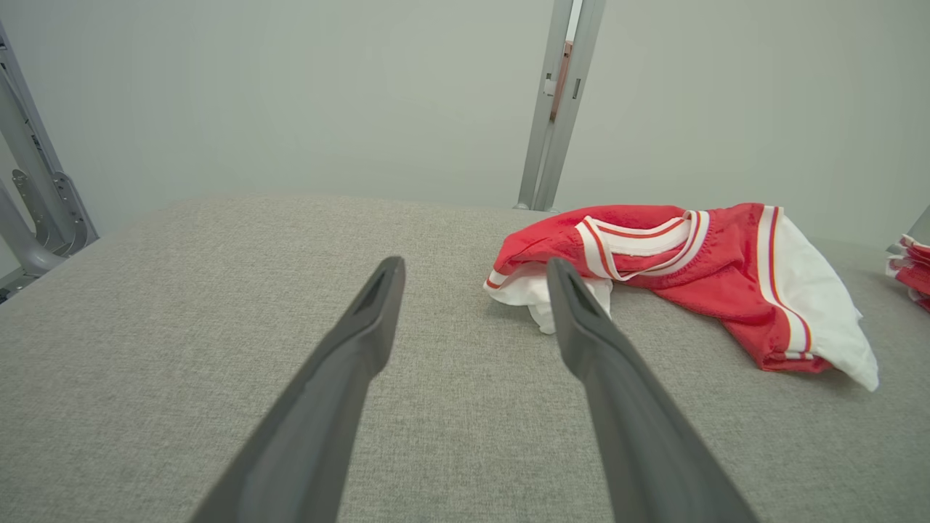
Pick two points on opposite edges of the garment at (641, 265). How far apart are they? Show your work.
Actual span ≈ 27.5 cm
Opposite edges: (504, 241), (852, 303)
Span in pixels = sqrt((852 - 504)^2 + (303 - 241)^2) = 353 px
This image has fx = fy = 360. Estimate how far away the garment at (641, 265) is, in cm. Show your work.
Depth = focal length * actual span / span in pixels = 360 * 27.5 / 353 = 28.0 cm
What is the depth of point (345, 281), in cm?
28.7
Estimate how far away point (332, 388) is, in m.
0.066
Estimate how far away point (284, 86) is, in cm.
63.9
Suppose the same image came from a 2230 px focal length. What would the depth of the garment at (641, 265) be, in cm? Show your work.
Depth = focal length * actual span / span in pixels = 2230 * 27.5 / 353 = 173.7 cm
